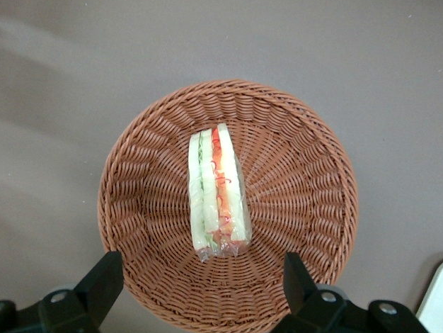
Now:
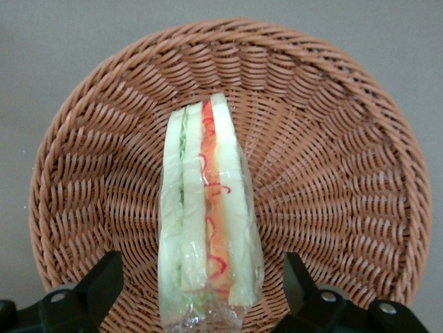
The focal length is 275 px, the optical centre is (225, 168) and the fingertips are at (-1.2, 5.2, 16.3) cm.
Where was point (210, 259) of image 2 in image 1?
[220, 217]
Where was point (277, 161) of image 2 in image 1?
[261, 167]
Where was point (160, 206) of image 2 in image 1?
[189, 191]
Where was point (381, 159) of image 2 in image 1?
[327, 165]
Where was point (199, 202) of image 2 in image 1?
[213, 187]
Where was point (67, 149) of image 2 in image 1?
[124, 159]
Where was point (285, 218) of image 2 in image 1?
[267, 206]
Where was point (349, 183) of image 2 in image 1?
[310, 182]
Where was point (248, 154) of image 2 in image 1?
[241, 162]
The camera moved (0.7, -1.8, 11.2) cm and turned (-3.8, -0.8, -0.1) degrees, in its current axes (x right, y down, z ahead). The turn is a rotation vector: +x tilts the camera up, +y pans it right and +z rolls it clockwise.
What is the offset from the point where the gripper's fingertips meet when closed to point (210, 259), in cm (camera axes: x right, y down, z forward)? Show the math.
Match in image 1: (220, 217)
Lens distortion: small
Corrected for the turn = (220, 217) rotated by (3.8, 0.8, 0.1) degrees = (224, 198)
Shift in y = 198 − 259 = -61 px
Pixels from centre = 198 − 168 = 30 px
Depth = (focal length × move down − pixels from centre × move ahead) / shift = (275 × (-1.8) − 30 × 11.2) / (-61) = (-495 − 336) / (-61) = -831 / (-61) = 13.6 cm
Right of the camera = (x − centre x) × depth / focal length = (210 − 225) × 13.6 / 275 = -0.7 cm
Down from the camera = (y − centre y) × depth / focal length = (259 − 168) × 13.6 / 275 = 4.5 cm
From the fingertips = (right, down, depth) − fingertips = (-0.7, 4.5, 13.6) − (-1.2, 5.2, 16.3) = (0.5, -0.7, -2.7) cm
Between the fingers? maybe
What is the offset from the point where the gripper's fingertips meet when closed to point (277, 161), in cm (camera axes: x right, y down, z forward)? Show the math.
Match in image 1: (261, 167)
Lens distortion: small, but the shift is too small to rely on once the turn is undone
Estimated depth ≈ 23.3 cm
Right of the camera = (x − centre x) × depth / focal length = (277 − 225) × 23.3 / 275 = 4.4 cm
Down from the camera = (y − centre y) × depth / focal length = (161 − 168) × 23.3 / 275 = -0.6 cm
From the fingertips = (right, down, depth) − fingertips = (4.4, -0.6, 23.3) − (-1.2, 5.2, 16.3) = (5.6, -5.8, 7.0) cm
Between the fingers? no
